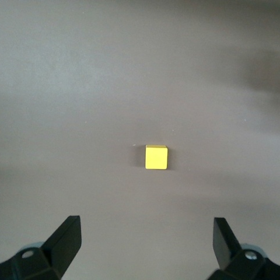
What's the spacing between the jaw tips and the block located at x=156, y=158 in cm? 35.8
